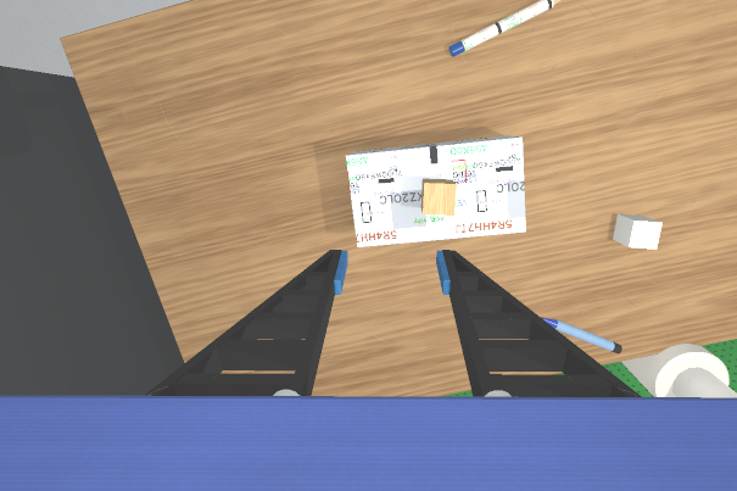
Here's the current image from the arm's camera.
Determine the left-right offset of the marker at x=584, y=335 from the fingertips. (Unit: inches) Use signs: + is right.
Answer: 9.4
TCP to the marker at x=507, y=23, side/vertical/depth components? (Unit: inches) Count right and down and forward as positive.
Answer: [4.8, -4.2, 12.3]
Is it the block at x=439, y=196 or pixel x=411, y=346 that's closer to the gripper fingers?
Answer: block at x=439, y=196
